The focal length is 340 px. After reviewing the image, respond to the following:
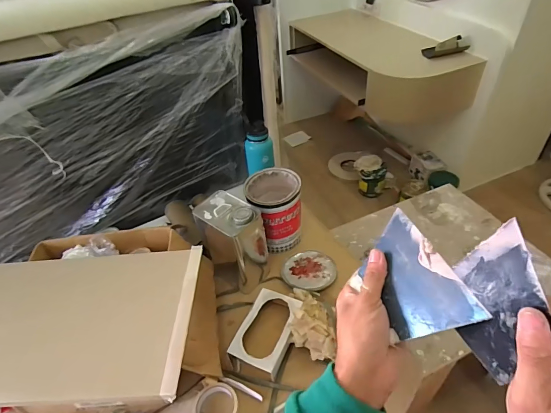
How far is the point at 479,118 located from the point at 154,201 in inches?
74.72

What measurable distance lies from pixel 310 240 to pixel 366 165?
3.948 ft

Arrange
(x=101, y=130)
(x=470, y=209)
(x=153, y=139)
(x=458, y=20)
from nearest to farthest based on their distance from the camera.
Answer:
(x=101, y=130)
(x=153, y=139)
(x=470, y=209)
(x=458, y=20)

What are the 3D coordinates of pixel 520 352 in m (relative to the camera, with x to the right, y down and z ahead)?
(0.177, 0.105, 0.249)

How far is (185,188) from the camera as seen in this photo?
1140mm

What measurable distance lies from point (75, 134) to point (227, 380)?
2.360ft

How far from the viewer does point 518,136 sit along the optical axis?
225.6 centimetres

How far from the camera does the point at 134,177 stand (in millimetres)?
1089

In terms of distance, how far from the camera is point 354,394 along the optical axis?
1.053ft

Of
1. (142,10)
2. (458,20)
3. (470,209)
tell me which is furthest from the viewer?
(458,20)

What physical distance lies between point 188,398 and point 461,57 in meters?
2.05

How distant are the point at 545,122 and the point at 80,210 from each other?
2684 millimetres

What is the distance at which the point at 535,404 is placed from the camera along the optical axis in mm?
238

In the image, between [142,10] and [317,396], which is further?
[142,10]

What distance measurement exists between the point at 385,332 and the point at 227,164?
100.8 cm

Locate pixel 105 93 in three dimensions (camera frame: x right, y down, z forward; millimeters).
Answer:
(-439, -293, 892)

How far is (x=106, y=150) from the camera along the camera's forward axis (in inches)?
38.85

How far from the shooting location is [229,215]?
85.3cm

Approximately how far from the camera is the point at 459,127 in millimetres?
2174

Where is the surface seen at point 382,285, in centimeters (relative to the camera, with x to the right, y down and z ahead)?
(11.4, 8.4, 36.7)

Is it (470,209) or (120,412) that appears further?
(470,209)

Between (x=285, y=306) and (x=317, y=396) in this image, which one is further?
(x=285, y=306)

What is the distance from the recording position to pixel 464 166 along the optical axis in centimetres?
235.0
